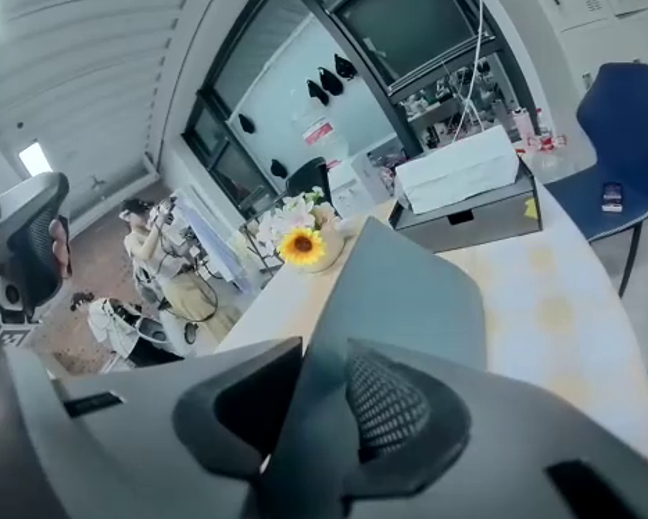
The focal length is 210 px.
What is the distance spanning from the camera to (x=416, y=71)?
1034mm

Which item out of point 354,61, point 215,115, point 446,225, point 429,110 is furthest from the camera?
point 215,115

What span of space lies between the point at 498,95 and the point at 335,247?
1.83 meters

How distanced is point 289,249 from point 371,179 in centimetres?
112.5

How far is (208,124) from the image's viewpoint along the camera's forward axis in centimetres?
235.8

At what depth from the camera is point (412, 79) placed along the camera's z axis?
1.08 meters

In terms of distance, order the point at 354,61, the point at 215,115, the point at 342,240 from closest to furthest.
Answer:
the point at 342,240 → the point at 354,61 → the point at 215,115

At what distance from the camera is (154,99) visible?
5.818 ft

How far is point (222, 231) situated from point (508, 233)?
3.61 meters

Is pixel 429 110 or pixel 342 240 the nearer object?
pixel 342 240

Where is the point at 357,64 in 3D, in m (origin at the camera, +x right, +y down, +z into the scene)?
(0.237, -1.387, 1.127)

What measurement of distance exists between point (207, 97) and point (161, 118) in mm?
761

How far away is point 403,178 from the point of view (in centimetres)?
29.3

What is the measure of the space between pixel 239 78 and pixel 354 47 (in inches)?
55.98

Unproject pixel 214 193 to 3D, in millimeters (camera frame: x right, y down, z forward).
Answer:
(-1730, -1010, 2980)

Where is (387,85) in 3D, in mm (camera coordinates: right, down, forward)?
(469, -1265, 1198)

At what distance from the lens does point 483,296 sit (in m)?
0.20

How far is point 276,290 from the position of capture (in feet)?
1.93

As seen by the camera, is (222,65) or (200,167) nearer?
(222,65)

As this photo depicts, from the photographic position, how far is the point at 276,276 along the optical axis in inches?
26.80

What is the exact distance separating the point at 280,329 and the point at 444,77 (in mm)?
1713

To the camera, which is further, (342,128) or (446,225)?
(342,128)

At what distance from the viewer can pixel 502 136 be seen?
186mm
